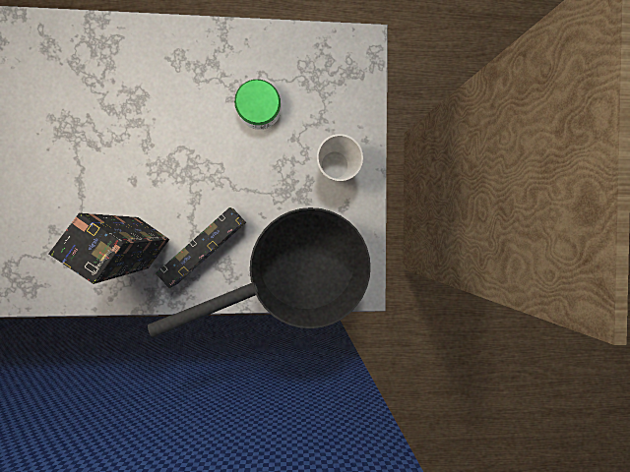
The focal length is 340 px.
(1) How far is the pot @ (296,272) from where the picture was taken?
Solution: 66.5cm
(2) How far is the cup @ (340,157) from where the picture was taken?
Solution: 66.7cm
(3) How far is the box @ (107,246) from where the picture was taken?
Solution: 46.6cm
